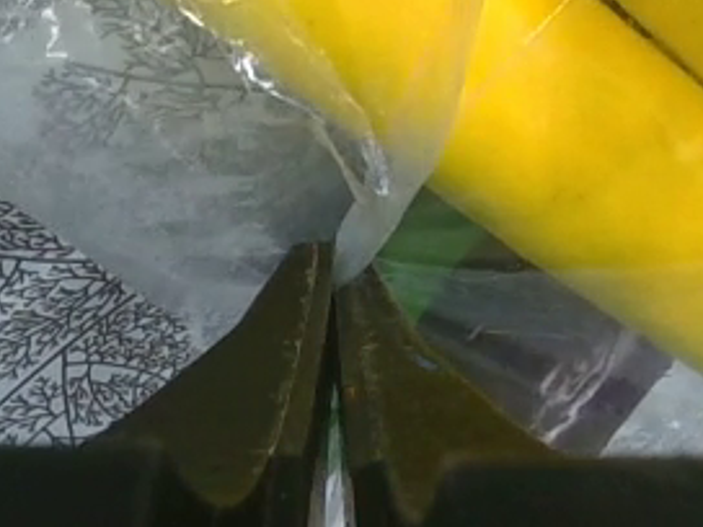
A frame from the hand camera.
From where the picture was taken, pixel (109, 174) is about 0.16 m away.
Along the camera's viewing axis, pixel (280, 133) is 0.15 m out.
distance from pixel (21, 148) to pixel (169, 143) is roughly 0.02 m
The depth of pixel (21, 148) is 0.15 m.
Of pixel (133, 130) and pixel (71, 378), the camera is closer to pixel (133, 130).
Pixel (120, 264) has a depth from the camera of 0.17 m.
